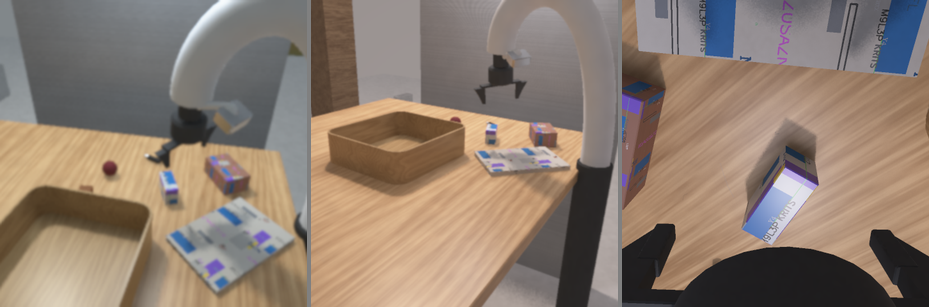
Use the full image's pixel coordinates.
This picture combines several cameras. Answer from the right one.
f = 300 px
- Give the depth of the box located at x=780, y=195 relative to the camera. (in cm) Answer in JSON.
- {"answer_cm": 24.3}
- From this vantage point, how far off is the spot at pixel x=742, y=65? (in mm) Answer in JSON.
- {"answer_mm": 245}
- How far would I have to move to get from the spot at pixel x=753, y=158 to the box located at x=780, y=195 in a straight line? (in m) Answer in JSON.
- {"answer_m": 0.051}
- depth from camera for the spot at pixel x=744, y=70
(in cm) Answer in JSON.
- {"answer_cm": 24.6}
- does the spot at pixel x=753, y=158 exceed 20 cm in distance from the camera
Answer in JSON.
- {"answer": true}
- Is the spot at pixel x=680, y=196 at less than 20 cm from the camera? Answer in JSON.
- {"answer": false}
